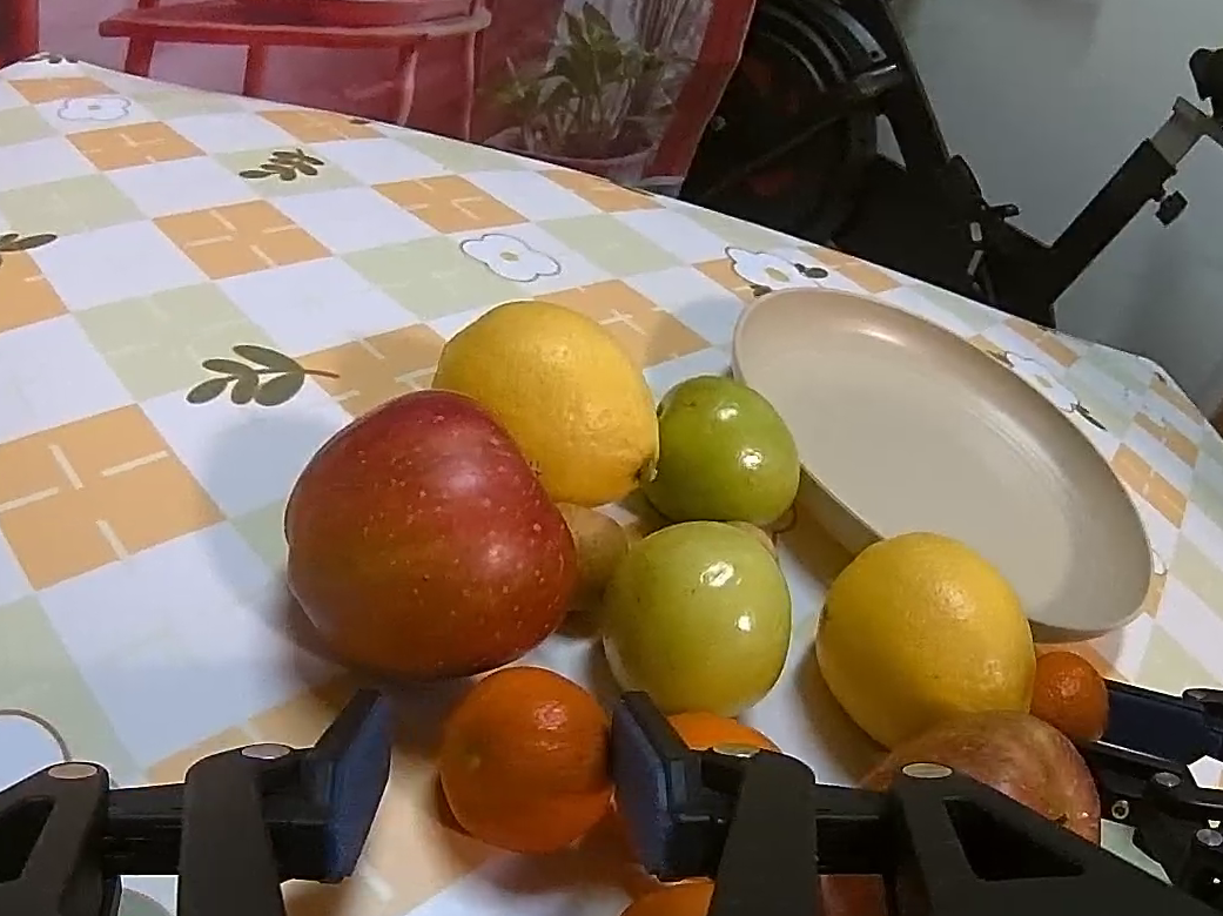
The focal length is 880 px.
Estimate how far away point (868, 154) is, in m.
1.22
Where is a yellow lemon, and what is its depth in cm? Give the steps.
Position in the image: (541, 366)
Endpoints: (478, 318), (644, 476)
Span in the image = sqrt((644 - 478)**2 + (476 - 318)**2) = 229 px
True span ~ 6.1 cm
Depth = focal length * true span / span in the image = 880 * 6.1 / 229 = 23.4 cm
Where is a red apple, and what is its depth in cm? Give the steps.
Position in the image: (429, 546)
Endpoints: (344, 429), (500, 664)
Span in the image = sqrt((500 - 344)**2 + (664 - 429)**2) = 282 px
True span ~ 5.7 cm
Depth = focal length * true span / span in the image = 880 * 5.7 / 282 = 17.8 cm
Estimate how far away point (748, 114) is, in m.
1.31
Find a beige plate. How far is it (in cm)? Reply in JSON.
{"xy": [912, 430], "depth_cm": 34.2}
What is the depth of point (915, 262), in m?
1.23
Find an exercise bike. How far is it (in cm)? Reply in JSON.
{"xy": [788, 160], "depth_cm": 130.5}
